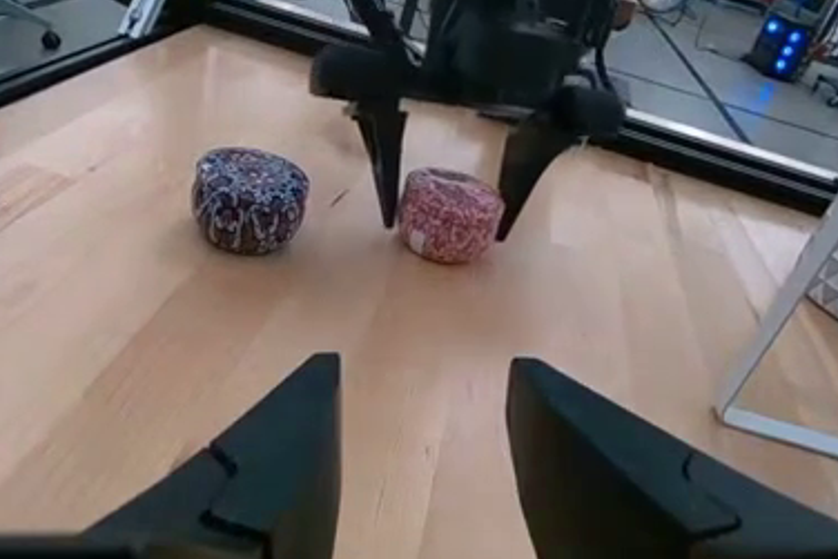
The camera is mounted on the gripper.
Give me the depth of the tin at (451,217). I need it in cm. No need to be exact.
42 cm
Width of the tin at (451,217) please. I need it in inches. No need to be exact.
2 in
